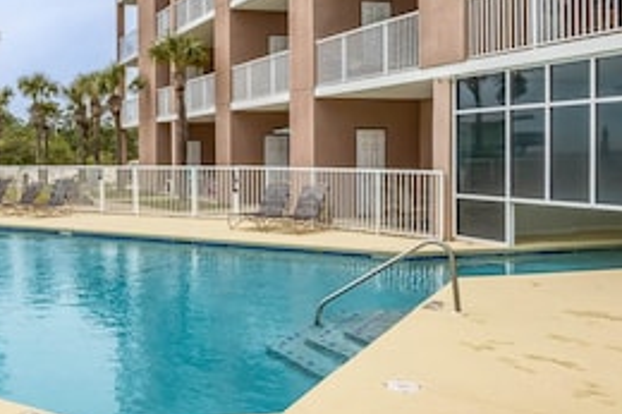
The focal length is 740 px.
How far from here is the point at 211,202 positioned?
57.7 feet

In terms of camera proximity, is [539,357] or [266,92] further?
[266,92]

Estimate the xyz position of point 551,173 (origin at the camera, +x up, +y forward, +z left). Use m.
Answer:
(0.54, 12.13, -3.39)

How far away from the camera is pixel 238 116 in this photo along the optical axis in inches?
863

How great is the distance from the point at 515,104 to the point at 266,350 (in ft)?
22.5

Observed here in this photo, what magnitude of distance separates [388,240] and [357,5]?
664 cm

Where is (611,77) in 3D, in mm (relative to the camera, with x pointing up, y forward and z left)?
(1777, 11104, -3861)

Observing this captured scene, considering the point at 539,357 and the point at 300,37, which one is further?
the point at 300,37

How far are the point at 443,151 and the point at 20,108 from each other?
2359cm

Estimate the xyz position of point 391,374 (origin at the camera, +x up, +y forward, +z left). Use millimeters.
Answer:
(-1189, 5741, -519)

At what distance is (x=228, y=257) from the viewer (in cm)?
1322

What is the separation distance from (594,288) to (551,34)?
4495 millimetres

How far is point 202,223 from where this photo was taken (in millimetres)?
16352

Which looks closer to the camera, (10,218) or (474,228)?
(474,228)

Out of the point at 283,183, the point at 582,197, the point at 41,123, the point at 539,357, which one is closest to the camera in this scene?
the point at 539,357

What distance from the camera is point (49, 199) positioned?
18.4 meters

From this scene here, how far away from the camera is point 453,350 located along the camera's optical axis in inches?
256

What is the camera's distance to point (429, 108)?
62.3 feet

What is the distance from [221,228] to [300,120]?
3.78m

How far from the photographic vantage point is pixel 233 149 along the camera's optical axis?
21592mm

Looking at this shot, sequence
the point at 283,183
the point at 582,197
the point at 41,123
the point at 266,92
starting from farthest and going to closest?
the point at 41,123
the point at 266,92
the point at 283,183
the point at 582,197

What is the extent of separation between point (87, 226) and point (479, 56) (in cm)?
857

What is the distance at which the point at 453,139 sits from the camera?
1398cm
